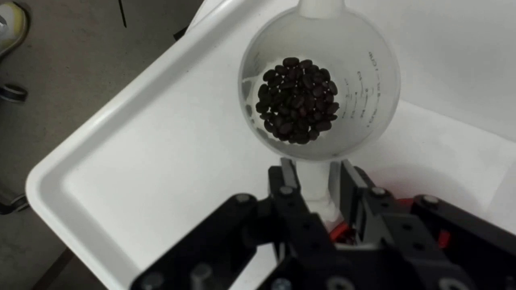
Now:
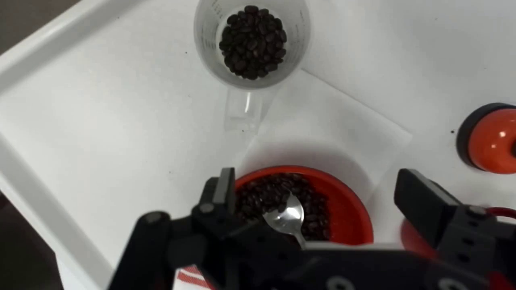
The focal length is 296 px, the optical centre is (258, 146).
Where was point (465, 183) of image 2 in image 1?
out of view
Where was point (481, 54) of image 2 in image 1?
out of view
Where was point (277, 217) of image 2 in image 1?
hidden
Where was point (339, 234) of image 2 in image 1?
hidden
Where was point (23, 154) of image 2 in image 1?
[104, 224]
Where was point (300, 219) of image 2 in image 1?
hidden
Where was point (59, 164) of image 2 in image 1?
[140, 229]
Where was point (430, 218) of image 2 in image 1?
on the gripper
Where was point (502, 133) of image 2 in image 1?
out of view
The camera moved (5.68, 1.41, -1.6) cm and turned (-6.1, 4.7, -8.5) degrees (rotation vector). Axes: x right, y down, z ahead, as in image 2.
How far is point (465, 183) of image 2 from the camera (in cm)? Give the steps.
Same point in image 1: out of view, so can't triangulate
Depth by eye ≈ 33.3 cm
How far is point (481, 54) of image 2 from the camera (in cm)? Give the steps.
Same point in image 1: out of view, so can't triangulate
Depth by eye ≈ 29.9 cm
